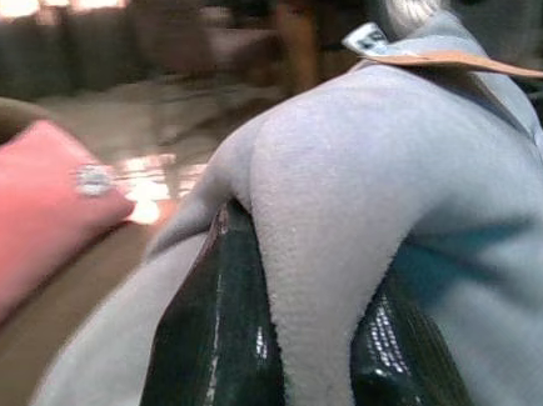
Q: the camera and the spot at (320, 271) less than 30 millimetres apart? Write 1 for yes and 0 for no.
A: 0
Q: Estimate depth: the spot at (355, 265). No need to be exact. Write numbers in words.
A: sixty-five millimetres
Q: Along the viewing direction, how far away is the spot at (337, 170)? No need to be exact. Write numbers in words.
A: sixty-nine millimetres
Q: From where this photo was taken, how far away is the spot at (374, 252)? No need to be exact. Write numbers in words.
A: sixty-seven millimetres
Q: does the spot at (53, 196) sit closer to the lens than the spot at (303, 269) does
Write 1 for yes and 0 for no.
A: 0
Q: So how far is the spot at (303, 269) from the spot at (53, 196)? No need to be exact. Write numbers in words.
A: eight hundred twenty-one millimetres
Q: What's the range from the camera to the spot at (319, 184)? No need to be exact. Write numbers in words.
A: sixty-eight millimetres
